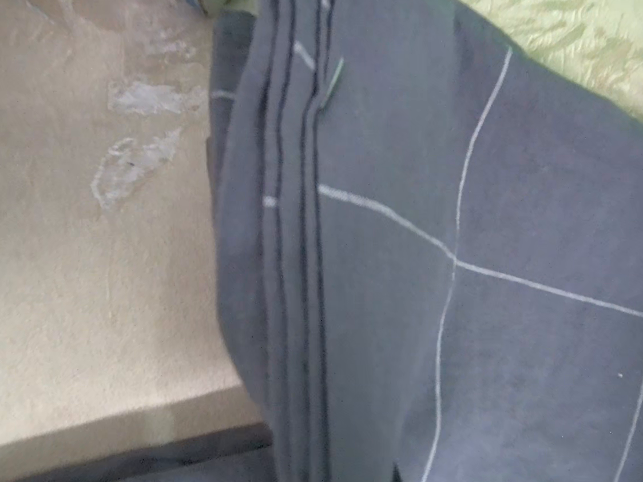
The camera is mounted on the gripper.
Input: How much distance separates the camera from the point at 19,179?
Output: 11.9 centimeters.
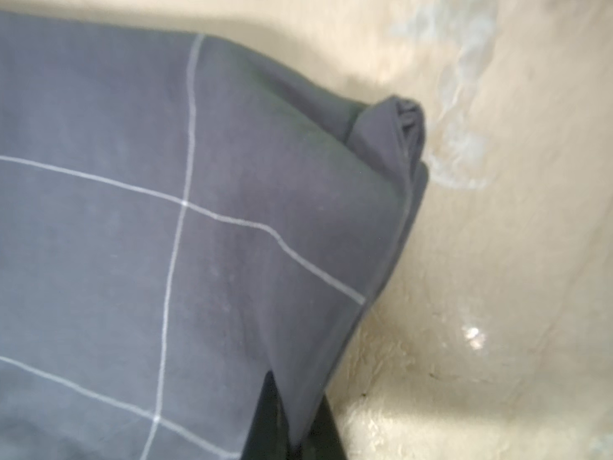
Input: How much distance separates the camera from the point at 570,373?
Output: 9.9 centimeters.
